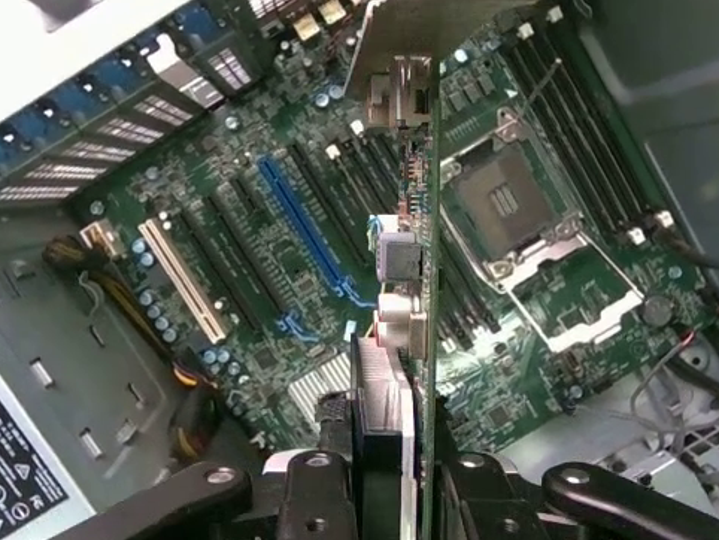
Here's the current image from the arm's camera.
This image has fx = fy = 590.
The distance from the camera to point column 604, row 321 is 33.5 centimeters.
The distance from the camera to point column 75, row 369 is 28.1 centimeters.
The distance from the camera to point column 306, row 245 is 36.7 centimeters.
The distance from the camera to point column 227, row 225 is 35.8 centimeters.
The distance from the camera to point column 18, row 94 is 21.0 centimeters.
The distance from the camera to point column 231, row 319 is 37.5 centimeters.
